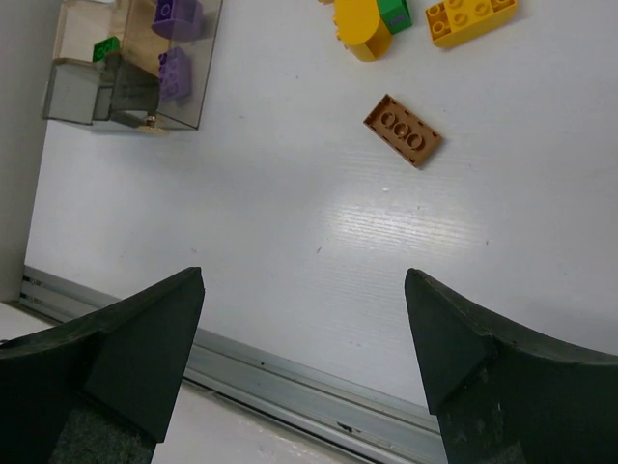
How much extra distance from the camera does the spot at pixel (571, 92) have compared with the spot at pixel (130, 322)? I need it in centimetres. Leave out the unit.
Answer:
17.5
I'm trying to figure out if the spot at pixel (249, 227) or the spot at pixel (9, 195) is closer to the camera. Which?
Answer:
spot at pixel (249, 227)
For my depth test, please say which of the spot at pixel (255, 159) and the spot at pixel (66, 55) is the farther object.
Answer:
spot at pixel (66, 55)
I'd like the distance from the camera to the spot at pixel (181, 82). I need it in centimetres. Leave out the unit.
Answer:
45.1
